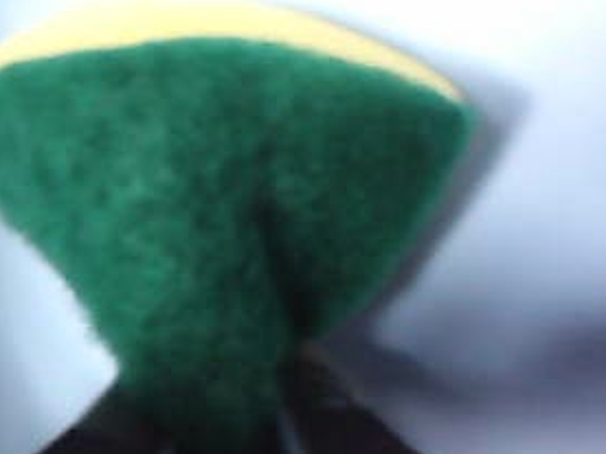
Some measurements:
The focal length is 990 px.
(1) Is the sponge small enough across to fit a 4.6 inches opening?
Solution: Yes
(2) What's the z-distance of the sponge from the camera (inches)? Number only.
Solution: 4.1
